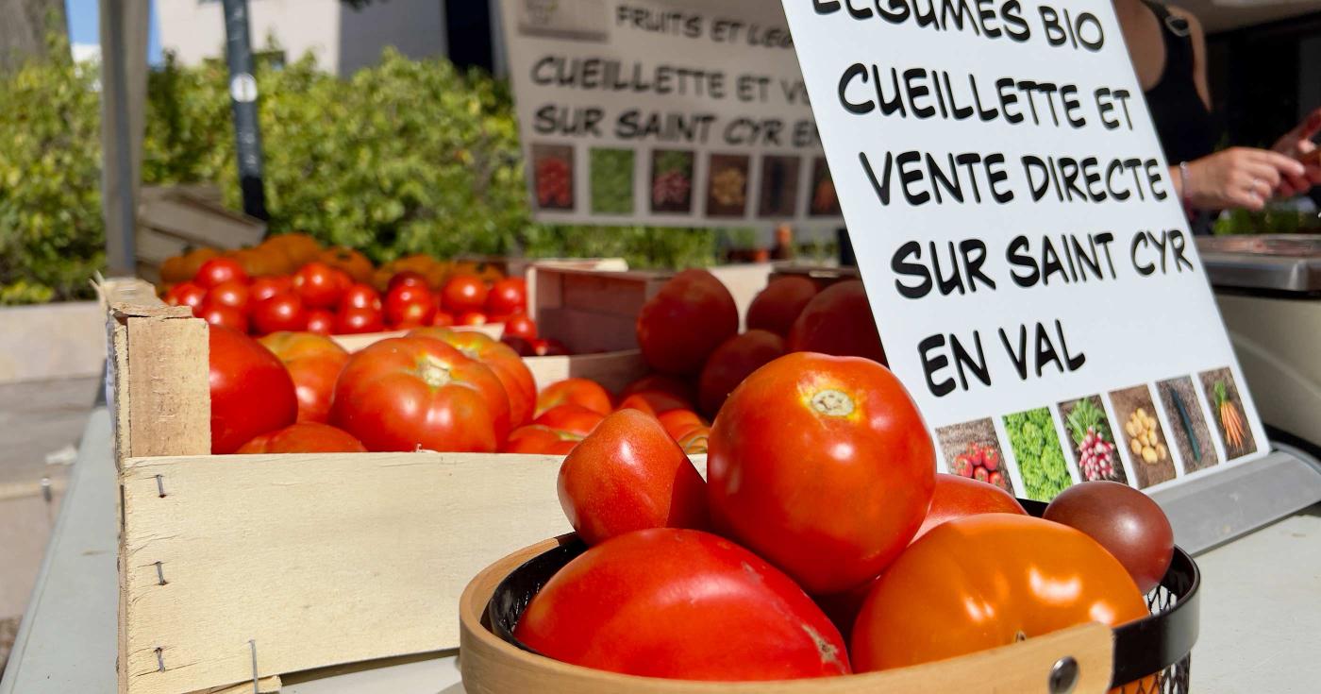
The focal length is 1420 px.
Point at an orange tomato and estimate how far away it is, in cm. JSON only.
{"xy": [990, 590], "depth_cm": 43.7}
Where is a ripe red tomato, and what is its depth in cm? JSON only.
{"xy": [680, 612], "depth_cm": 43.0}
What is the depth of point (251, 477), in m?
0.614
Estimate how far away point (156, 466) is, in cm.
59.4
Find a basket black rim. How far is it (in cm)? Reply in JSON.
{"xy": [1131, 637], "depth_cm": 42.0}
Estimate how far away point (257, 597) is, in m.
0.625
